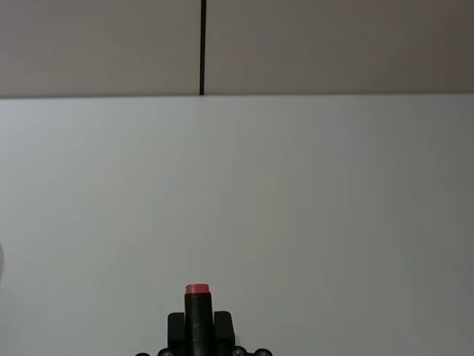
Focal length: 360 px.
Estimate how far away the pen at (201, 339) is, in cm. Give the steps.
Actual size ~ 1.2 cm
Edges: (186, 340), (214, 339)
Size in pixels = sqrt((214 - 186)**2 + (340 - 339)**2) = 28 px
Depth = focal length * actual size / size in pixels = 360 * 1.2 / 28 = 15.4 cm
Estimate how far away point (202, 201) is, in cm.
31.6
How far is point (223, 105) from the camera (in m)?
0.38
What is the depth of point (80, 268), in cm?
28.4
